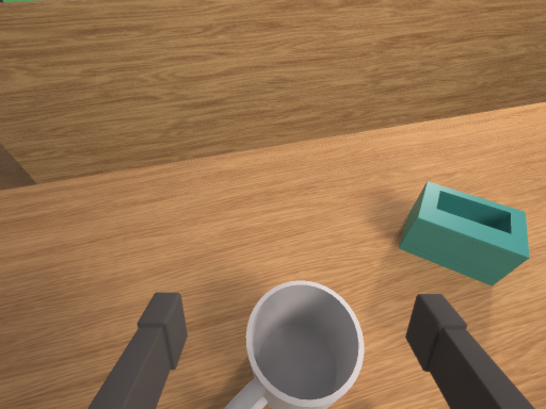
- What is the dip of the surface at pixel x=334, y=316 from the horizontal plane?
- 90°
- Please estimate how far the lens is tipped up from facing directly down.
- 43°
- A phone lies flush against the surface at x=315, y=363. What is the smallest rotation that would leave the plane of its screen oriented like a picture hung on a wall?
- 90°
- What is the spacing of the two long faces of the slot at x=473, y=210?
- 29 millimeters
